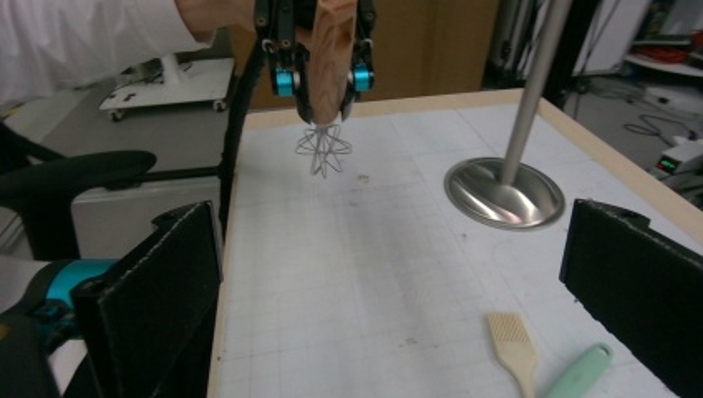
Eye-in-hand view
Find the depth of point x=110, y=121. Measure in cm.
197.1 cm

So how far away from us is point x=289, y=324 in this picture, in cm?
32.3 cm

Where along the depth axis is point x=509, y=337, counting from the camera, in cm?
30.2 cm

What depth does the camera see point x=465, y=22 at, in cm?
196.9 cm

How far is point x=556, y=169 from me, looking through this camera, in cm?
50.1 cm

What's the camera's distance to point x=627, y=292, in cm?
7.1 cm

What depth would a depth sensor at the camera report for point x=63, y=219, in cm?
53.2 cm

